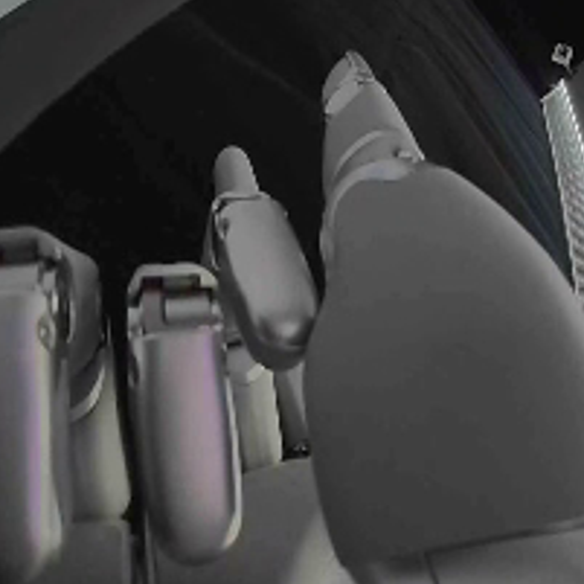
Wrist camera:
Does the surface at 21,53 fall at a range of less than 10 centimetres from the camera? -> No.
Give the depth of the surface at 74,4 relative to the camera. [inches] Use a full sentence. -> The distance between the lens and the surface at 74,4 is 8.6 inches.
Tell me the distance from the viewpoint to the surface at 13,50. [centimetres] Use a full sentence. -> The depth of the surface at 13,50 is 18.9 centimetres.
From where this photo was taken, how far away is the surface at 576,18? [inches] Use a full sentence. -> The surface at 576,18 appears at a camera distance of 82.8 inches.
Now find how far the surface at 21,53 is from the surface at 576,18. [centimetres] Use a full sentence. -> The real-world distance between the surface at 576,18 and the surface at 21,53 is approximately 331.5 centimetres.
